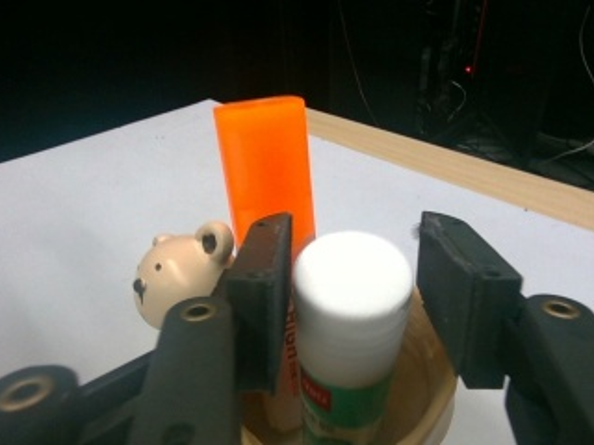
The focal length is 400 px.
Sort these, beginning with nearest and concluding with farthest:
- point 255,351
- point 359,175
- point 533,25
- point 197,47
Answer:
point 255,351 < point 359,175 < point 197,47 < point 533,25

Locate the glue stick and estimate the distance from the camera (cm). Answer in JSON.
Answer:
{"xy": [349, 314], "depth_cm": 7.0}

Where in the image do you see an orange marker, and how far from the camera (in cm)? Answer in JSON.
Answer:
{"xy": [266, 167], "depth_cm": 10.5}

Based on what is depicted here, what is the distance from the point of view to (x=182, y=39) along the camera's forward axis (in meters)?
1.111

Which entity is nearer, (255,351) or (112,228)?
(255,351)

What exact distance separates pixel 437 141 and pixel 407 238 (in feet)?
5.015

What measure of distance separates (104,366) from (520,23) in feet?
5.481

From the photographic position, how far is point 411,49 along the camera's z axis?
4.125ft

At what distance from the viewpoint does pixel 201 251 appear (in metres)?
0.097

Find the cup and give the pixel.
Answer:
(433, 397)

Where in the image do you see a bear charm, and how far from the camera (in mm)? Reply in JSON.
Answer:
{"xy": [175, 269], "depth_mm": 94}

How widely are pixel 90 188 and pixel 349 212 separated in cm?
21.9

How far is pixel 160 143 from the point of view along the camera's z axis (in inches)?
16.41

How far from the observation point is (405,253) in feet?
0.814

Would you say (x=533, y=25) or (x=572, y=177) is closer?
(x=533, y=25)

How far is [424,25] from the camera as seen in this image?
120.5 centimetres

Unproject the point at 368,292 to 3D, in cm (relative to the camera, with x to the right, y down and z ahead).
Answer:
(1.3, 1.3, 7.2)

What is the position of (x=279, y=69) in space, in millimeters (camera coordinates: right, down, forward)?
(-58, -522, 1377)

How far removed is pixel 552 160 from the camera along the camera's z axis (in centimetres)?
161.1

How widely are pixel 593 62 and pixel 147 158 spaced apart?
1581 mm

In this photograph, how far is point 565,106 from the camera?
4.882 feet
